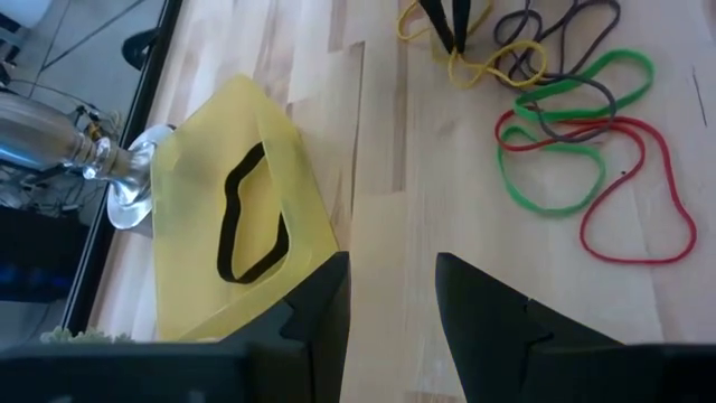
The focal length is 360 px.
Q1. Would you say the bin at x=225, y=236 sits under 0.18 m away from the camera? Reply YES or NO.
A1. NO

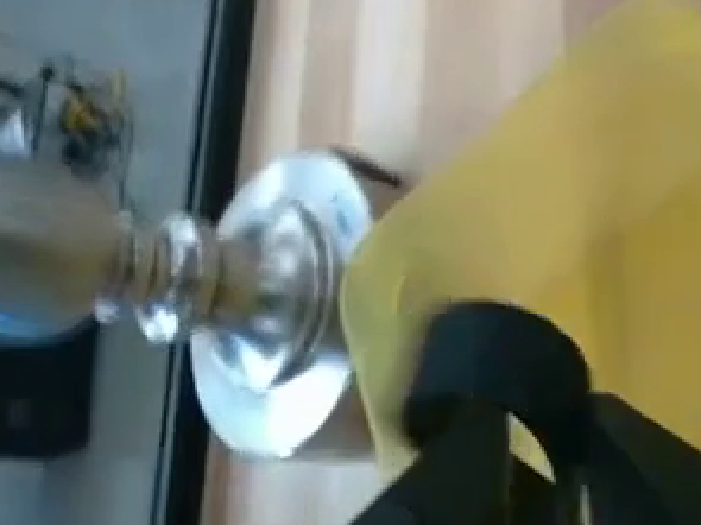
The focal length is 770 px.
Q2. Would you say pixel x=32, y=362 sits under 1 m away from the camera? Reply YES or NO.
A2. NO

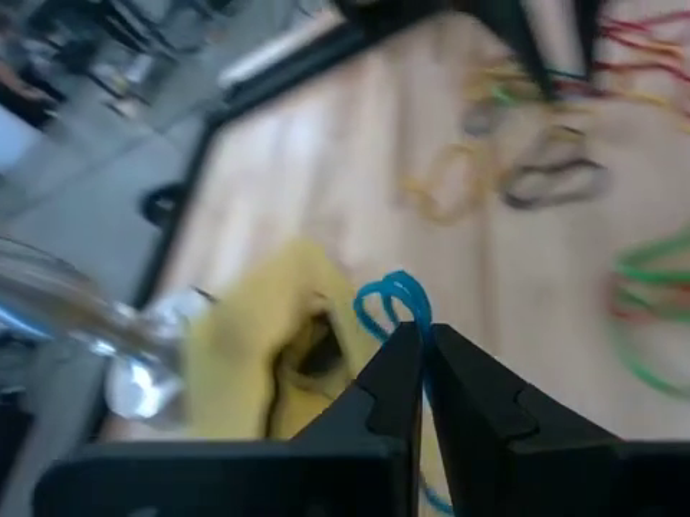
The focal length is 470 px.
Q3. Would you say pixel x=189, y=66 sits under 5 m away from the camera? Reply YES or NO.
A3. YES

